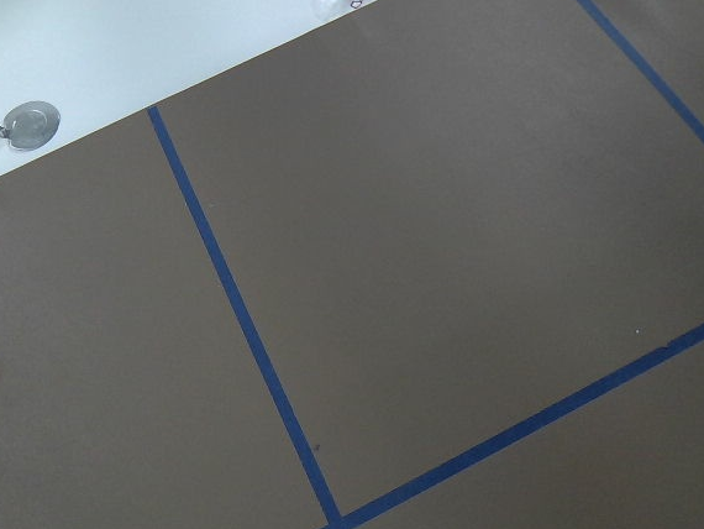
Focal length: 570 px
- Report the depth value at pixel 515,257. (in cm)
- Pixel 515,257 sits about 45.4 cm away.
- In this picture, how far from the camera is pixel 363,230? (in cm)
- That's 47.2 cm.
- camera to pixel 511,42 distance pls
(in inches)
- 20.7 in, roughly.
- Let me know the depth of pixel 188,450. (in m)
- 0.420 m, roughly.
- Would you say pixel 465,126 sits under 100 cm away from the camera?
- yep
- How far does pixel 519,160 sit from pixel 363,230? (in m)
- Close to 0.143 m.
